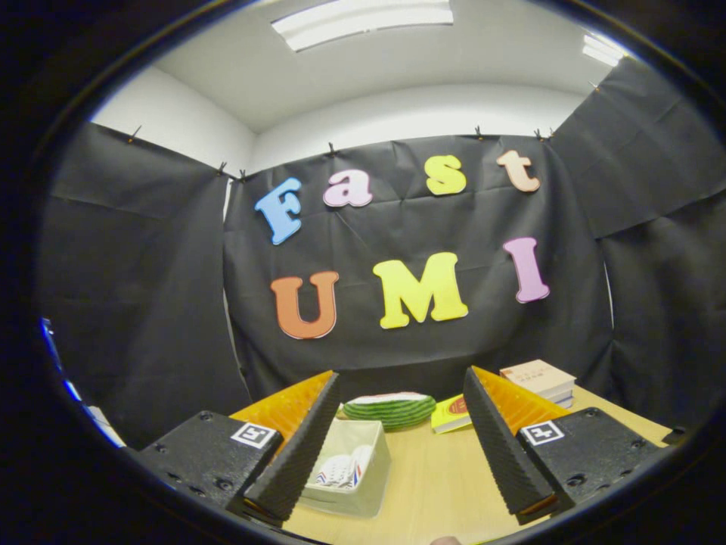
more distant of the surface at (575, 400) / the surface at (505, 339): the surface at (505, 339)
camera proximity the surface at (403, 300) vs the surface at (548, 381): the surface at (548, 381)
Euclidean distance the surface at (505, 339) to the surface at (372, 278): 25.2 inches
